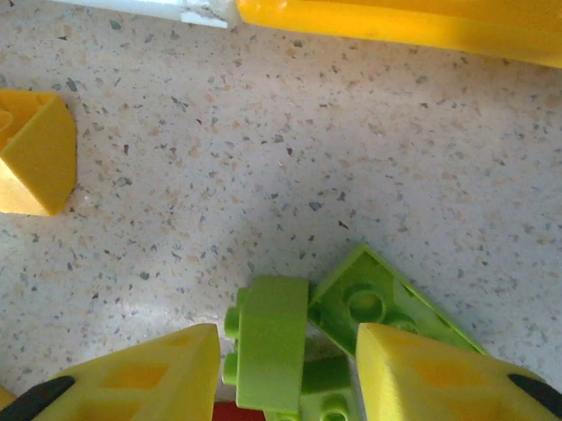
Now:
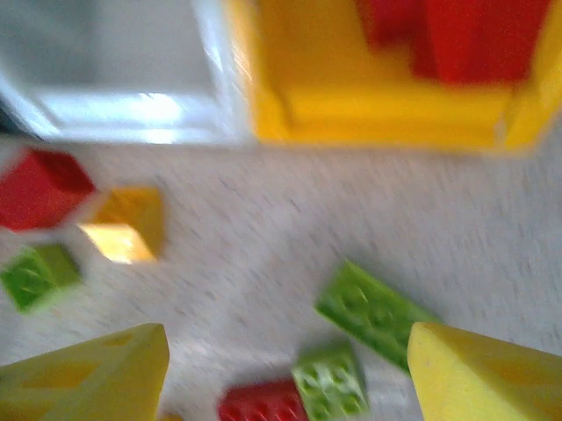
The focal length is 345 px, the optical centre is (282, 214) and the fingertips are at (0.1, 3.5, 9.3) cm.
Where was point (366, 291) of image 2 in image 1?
[383, 294]
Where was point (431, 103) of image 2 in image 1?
out of view
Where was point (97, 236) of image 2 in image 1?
out of view
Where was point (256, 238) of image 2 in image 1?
[222, 193]
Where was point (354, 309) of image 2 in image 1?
[361, 318]
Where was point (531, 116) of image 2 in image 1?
out of view
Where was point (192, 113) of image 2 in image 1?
out of view
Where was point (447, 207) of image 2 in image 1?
[524, 177]
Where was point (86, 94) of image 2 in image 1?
out of view
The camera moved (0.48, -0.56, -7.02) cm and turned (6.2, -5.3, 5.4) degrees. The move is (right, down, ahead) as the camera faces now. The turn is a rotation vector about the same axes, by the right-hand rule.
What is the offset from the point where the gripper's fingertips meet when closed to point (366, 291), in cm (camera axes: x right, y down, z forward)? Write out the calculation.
Match in image 1: (383, 294)
Lens distortion: small
Corrected for the turn = (383, 294) rotated by (-6.2, 5.3, -5.4) degrees = (432, 326)
Parallax in x = 432 − 366 = 66 px
Pixels from centre = 432 − 282 = 150 px
Depth = (focal length × move right − pixels from centre × move ahead) ÷ parallax = (345 × 0.48 − 150 × (-7.02)) ÷ 66 = (165.6 − (-1053)) ÷ 66 = 1218.6 ÷ 66 = 18.5 cm
Right of the camera = (x − centre x) × depth ÷ focal length = (366 − 282) × 18.5 ÷ 345 = 4.5 cm
Down from the camera = (y − centre y) × depth ÷ focal length = (291 − 214) × 18.5 ÷ 345 = 4.1 cm
Offset = (right, down, depth) − fingertips = (4.5, 4.1, 18.5) − (0.1, 3.5, 9.3) = (4.4, 0.6, 9.2) cm
Between the fingers? no
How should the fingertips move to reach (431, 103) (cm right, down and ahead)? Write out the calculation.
Match in image 1: out of view, so can't triangulate
Depth ≈ 13.6 cm
Right of the camera = (x − centre x) × depth ÷ focal length = (431 − 282) × 13.6 ÷ 345 = 5.9 cm
Down from the camera = (y − centre y) × depth ÷ focal length = (103 − 214) × 13.6 ÷ 345 = -4.4 cm
Offset = (right, down, depth) − fingertips = (5.9, -4.4, 13.6) − (0.1, 3.5, 9.3) = (5.8, -7.9, 4.3) cm
Between the fingers? no
